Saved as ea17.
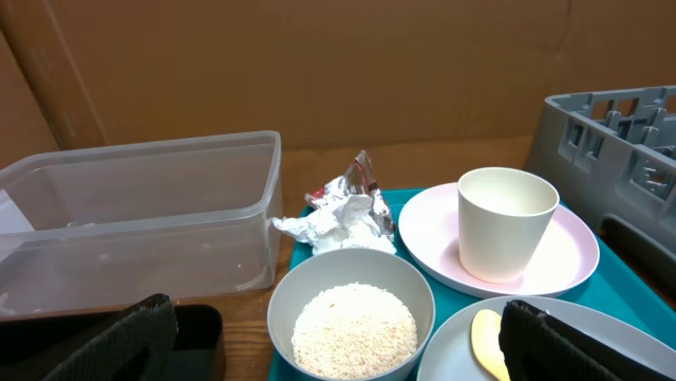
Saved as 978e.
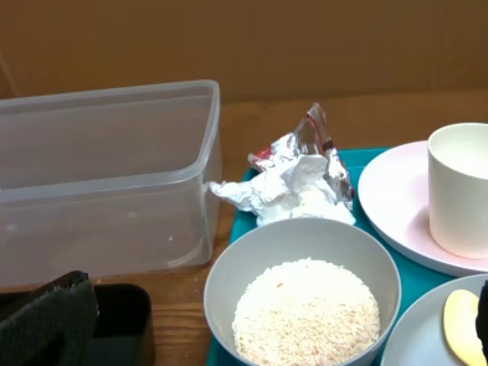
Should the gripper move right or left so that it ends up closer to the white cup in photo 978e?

right

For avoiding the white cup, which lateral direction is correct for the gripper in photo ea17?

left

